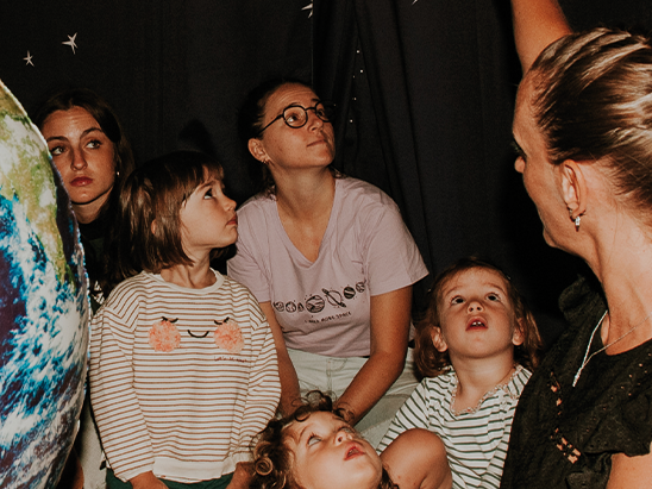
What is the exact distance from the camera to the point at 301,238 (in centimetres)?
367

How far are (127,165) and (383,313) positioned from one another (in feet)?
3.09

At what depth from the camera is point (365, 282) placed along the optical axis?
3.63 m

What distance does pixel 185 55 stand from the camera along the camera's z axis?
4.13 metres

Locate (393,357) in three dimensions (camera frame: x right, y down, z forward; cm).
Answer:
(19, 35, 360)

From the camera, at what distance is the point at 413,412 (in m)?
3.21

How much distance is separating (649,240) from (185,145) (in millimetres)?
2645

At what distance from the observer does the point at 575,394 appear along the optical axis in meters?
1.78

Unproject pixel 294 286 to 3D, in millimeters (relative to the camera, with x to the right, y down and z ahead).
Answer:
(-115, 132, 3673)

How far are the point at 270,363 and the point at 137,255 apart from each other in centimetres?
51

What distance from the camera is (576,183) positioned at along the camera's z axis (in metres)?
1.73

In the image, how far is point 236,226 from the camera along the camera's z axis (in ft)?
11.6

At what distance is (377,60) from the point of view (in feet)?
12.4

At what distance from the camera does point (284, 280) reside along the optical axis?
12.1ft

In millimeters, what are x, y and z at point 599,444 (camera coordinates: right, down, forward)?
(349, 266, 1619)

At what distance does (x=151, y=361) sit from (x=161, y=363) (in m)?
0.03

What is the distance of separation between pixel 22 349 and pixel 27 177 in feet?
0.61

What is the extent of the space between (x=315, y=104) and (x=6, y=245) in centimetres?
255
